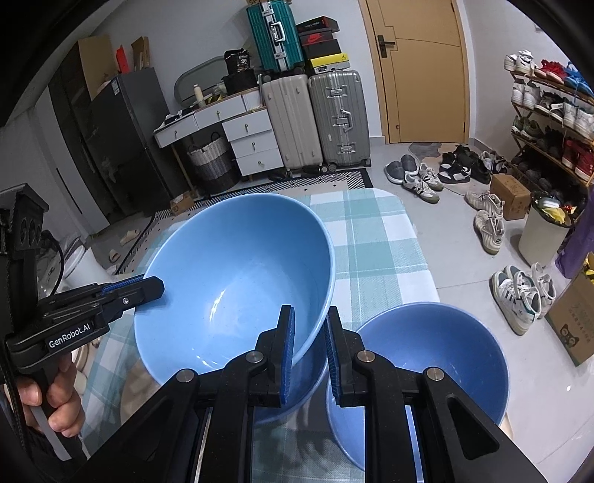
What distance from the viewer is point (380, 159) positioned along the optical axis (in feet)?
5.870

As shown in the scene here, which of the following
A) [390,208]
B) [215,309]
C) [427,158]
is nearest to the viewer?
[215,309]

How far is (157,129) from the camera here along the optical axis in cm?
150.6

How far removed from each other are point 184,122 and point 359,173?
5.123 ft

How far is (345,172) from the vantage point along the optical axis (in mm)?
1705

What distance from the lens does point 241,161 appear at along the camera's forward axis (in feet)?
5.867

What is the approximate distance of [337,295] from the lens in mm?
361

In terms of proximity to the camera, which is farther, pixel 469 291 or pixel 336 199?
pixel 469 291

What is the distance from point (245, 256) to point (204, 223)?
0.174 ft

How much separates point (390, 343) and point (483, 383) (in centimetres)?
12.3

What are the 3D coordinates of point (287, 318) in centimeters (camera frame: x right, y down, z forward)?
(-1.0, 2.9, 10.3)

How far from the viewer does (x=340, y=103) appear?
1.356 meters

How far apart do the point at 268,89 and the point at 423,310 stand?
1.729 m

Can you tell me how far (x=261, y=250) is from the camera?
0.712 feet

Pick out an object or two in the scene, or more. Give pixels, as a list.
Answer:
- door (423, 71)

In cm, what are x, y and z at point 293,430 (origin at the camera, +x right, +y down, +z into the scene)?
(-1.8, 21.8, 22.6)

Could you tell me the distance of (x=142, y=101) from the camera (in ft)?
4.630
